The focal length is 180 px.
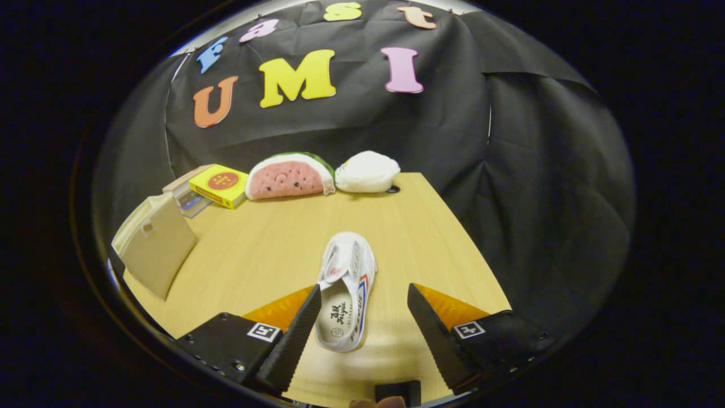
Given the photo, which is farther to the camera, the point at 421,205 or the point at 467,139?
the point at 467,139

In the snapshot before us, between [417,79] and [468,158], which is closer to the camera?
[417,79]

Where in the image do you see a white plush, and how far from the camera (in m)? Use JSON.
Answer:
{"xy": [367, 170], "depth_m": 0.491}

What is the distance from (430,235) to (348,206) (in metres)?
0.239

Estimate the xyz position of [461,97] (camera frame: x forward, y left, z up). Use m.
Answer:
(0.609, -0.434, 0.583)

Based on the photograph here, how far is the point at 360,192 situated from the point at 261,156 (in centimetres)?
53.9

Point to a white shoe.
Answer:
(346, 289)

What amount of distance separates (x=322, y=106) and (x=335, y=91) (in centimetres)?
9.6

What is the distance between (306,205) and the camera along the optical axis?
0.511m

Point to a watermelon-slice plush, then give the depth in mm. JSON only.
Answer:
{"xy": [289, 177], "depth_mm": 493}

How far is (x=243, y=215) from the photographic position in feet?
1.504

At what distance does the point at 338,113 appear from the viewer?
65.8 centimetres

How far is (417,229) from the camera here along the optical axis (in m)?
0.397

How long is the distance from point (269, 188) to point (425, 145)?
2.190 ft

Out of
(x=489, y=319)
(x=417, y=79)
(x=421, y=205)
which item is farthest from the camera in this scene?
(x=417, y=79)

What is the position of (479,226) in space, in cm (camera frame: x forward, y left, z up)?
(80.2, -56.9, -11.2)

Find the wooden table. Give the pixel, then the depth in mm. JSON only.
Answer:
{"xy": [266, 244], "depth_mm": 343}

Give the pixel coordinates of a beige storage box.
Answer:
(154, 249)

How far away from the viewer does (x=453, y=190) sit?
87.5 centimetres

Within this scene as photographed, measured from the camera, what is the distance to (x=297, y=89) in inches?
22.56

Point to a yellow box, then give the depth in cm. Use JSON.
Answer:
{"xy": [219, 185], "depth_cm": 48.7}

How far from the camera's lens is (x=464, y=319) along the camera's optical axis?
0.252 feet

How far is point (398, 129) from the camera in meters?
0.715
